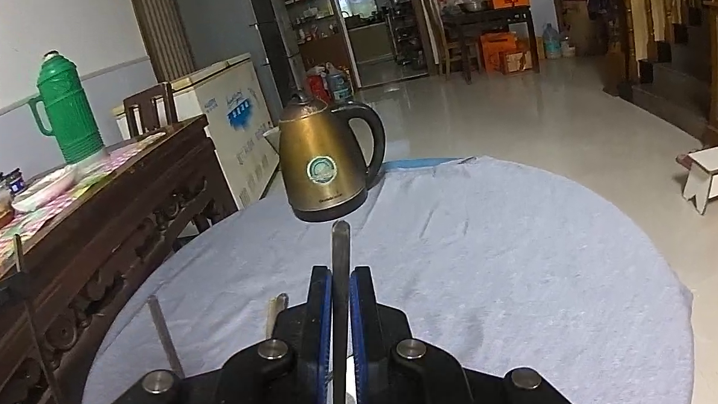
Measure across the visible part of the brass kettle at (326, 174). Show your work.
Physical size ≈ 21.4 cm
Endpoints: (323, 221), (332, 106)
Apparent size = √((332 - 323)² + (221 - 106)²) = 115 px
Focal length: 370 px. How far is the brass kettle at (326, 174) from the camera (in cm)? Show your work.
Distance = focal length × physical size / apparent size = 370 × 21.4 / 115 = 68.9 cm
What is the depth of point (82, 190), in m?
0.614
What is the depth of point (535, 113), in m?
2.504
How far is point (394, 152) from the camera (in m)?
2.493
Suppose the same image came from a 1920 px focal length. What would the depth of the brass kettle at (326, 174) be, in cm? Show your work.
Distance = focal length × physical size / apparent size = 1920 × 21.4 / 115 = 357.3 cm
